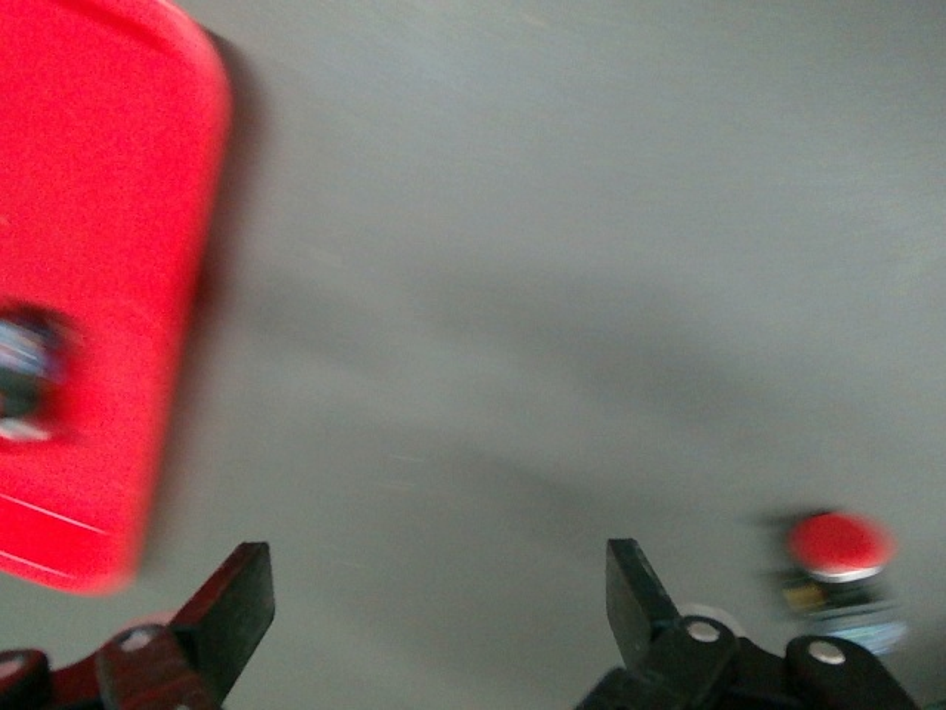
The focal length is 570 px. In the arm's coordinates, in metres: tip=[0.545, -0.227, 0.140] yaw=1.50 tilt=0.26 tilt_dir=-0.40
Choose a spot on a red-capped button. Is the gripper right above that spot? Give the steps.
Red-capped button: at (838, 546)
Going straight down, the gripper lands at: (482, 386)
Gap right in the picture ≈ 0.185 m
Gap up in the picture ≈ -0.075 m
Picture right, in the arm's axes = (cos(yaw), sin(yaw)) = (cos(1.50), sin(1.50)) = (0.071, 0.997)
Picture up, in the arm's axes = (-sin(yaw), cos(yaw)) = (-0.997, 0.071)
Move = gap right × picture right + gap up × picture up = 0.185 × (0.071, 0.997) + (-0.075) × (-0.997, 0.071) = (0.088, 0.179) m
New position = tip + move = (0.545, -0.227) + (0.088, 0.179) = (0.633, -0.048) m
Length of the move = √(0.088² + 0.179²) = 0.199 m
Lined up (within 0.02 m)? 0.199 ≥ 0.02, so no
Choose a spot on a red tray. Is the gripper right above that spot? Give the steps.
Red tray: at (116, 96)
Going straight down, the gripper lands at: (482, 386)
Gap right in the picture ≈ -0.169 m
Gap up in the picture ≈ 0.144 m
Picture right, in the arm's axes = (cos(yaw), sin(yaw)) = (cos(1.50), sin(1.50)) = (0.071, 0.997)
Picture up, in the arm's axes = (-sin(yaw), cos(yaw)) = (-0.997, 0.071)
Move = gap right × picture right + gap up × picture up = -0.169 × (0.071, 0.997) + 0.144 × (-0.997, 0.071) = (-0.156, -0.158) m
New position = tip + move = (0.545, -0.227) + (-0.156, -0.158) = (0.389, -0.385) m
Length of the move = √((-0.156)² + (-0.158)²) = 0.222 m
Lined up (within 0.02 m)? 0.222 ≥ 0.02, so no
